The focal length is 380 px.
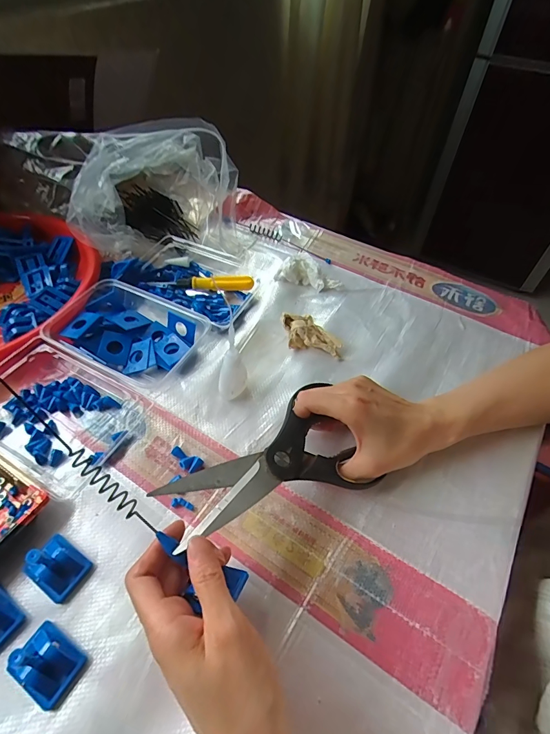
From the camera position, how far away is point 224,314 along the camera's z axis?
0.484 metres

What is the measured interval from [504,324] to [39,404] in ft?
1.875

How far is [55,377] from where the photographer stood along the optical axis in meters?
0.426

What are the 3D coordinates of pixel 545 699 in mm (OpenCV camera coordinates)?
(215, 264, 299)

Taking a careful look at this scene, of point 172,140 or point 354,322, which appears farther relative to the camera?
point 172,140

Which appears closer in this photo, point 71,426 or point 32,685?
point 32,685

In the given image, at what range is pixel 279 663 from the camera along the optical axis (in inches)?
10.61

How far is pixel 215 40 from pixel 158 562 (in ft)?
4.454

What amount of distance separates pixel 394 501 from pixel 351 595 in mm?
90

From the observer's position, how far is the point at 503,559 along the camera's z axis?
1.039 ft

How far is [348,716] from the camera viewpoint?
9.94 inches

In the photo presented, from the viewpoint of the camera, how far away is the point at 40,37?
0.586 m

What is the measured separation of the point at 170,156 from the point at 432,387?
1.615 ft

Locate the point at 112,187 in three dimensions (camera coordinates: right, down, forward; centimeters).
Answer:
(-22.3, -24.5, 51.4)

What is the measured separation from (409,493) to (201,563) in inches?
8.01

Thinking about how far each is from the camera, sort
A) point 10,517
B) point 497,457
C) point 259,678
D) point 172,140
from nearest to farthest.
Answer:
point 259,678 < point 10,517 < point 497,457 < point 172,140

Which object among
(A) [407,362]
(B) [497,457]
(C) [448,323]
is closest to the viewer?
(B) [497,457]

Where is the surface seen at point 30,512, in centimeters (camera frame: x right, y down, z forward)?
(-20.4, 12.1, 31.3)

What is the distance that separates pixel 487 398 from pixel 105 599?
0.375 m

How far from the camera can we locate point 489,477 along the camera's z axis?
35.7 centimetres

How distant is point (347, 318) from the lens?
492 mm

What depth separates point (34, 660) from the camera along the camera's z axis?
25.3 cm

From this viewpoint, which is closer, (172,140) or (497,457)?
(497,457)
